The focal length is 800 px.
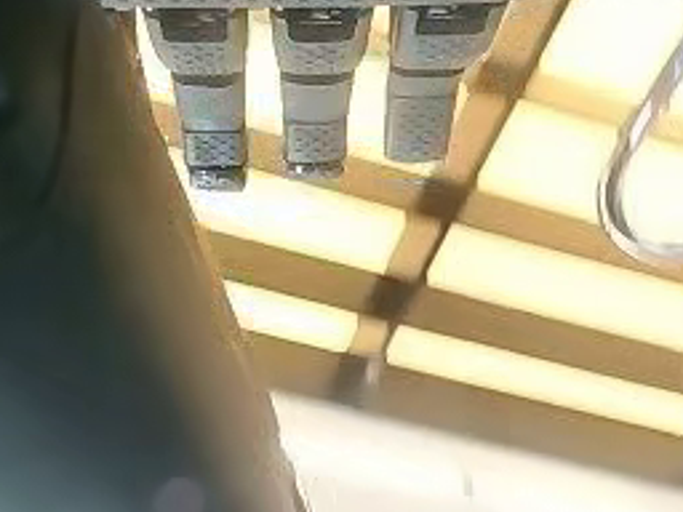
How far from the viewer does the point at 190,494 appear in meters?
0.073

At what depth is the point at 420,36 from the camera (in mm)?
137

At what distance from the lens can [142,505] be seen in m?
0.069

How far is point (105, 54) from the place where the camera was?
63 millimetres

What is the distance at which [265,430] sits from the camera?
8.5 centimetres

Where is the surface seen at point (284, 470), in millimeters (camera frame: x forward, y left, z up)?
(89, 6, -24)

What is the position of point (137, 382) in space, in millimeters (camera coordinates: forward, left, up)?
(65, 17, -11)

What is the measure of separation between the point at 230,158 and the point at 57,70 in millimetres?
107

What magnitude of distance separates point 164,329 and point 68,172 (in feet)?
0.055

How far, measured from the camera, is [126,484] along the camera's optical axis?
67 mm

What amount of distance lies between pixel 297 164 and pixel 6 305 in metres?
0.119

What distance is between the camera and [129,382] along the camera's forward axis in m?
0.064

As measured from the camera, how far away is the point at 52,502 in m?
0.065

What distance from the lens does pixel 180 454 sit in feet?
0.232

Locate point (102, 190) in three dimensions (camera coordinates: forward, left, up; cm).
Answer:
(6.1, 1.8, 0.5)

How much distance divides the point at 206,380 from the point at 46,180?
0.026m
